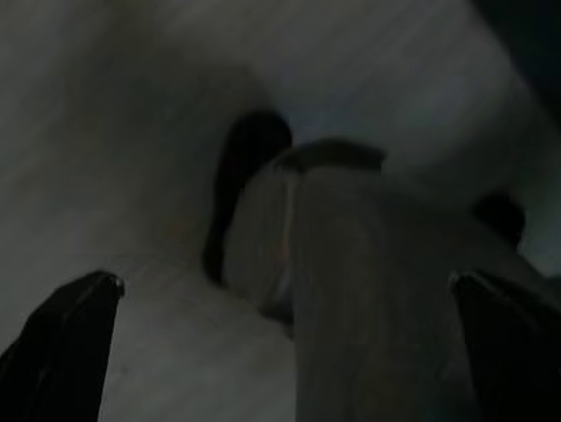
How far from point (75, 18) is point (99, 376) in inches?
20.67

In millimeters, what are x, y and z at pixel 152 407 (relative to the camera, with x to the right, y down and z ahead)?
(-146, 224, 632)

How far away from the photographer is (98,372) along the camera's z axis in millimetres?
95

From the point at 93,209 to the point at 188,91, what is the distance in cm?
15.7

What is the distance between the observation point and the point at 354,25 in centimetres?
58.7

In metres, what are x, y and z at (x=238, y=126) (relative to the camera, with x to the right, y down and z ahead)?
(-0.044, -0.088, 0.591)

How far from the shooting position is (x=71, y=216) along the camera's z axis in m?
0.58

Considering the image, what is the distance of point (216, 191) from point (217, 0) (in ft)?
0.62

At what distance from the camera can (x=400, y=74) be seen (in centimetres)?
60.6

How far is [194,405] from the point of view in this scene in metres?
0.65

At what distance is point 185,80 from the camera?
1.885ft

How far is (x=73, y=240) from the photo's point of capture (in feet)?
1.92

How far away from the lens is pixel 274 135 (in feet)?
1.93

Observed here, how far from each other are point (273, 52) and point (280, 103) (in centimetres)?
5.2

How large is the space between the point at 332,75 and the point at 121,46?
21.4cm

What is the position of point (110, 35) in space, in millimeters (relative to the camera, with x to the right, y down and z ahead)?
(-167, -172, 553)

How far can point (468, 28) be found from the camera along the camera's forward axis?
607 mm

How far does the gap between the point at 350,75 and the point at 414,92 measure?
0.236 feet
